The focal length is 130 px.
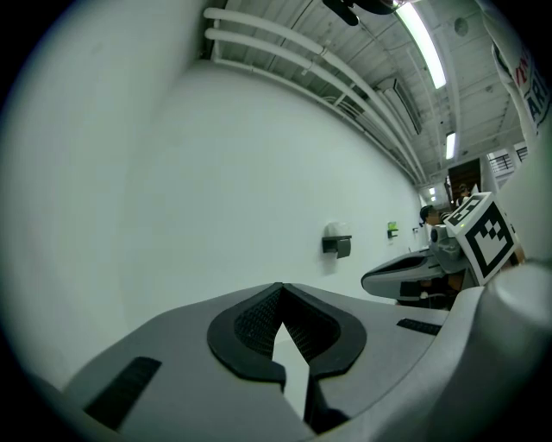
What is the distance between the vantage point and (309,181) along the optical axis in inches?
31.99

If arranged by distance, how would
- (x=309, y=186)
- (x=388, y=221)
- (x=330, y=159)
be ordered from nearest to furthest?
(x=309, y=186) → (x=330, y=159) → (x=388, y=221)

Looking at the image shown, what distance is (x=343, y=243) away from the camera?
0.724 meters

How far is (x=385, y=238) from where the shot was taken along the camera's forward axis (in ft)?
4.005

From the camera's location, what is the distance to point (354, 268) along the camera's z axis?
0.890 m

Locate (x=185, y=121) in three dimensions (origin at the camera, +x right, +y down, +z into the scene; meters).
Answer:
(-0.505, -0.532, 0.512)

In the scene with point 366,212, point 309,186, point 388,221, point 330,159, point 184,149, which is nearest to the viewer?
point 184,149

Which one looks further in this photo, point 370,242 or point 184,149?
point 370,242

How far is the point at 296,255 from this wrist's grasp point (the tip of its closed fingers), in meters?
0.598

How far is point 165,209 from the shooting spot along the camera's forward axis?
1.435ft

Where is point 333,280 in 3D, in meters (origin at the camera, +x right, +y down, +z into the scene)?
(0.358, 0.401, 0.775)

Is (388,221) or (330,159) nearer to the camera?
(330,159)

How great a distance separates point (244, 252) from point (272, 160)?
1.741 feet

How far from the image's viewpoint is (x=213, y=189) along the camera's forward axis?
21.52 inches

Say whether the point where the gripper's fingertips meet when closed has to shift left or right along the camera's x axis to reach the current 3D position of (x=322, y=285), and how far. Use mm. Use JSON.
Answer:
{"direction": "right", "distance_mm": 257}

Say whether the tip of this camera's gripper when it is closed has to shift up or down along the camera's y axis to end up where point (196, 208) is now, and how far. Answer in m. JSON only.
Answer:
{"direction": "up", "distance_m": 0.102}

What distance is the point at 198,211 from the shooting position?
1.654 feet

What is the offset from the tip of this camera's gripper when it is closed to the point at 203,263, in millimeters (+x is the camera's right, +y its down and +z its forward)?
(-319, 127, 369)

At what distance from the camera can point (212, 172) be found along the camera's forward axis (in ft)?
1.819

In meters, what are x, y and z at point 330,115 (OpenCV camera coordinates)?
(0.580, -1.170, 1.170)

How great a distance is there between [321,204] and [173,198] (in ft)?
2.651

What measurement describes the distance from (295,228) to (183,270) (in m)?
0.569

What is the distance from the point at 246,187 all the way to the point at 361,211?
1.000 metres

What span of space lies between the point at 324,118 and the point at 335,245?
123.8 centimetres

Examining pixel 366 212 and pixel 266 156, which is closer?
pixel 266 156

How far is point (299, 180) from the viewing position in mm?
778

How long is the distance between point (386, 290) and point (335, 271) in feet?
2.507
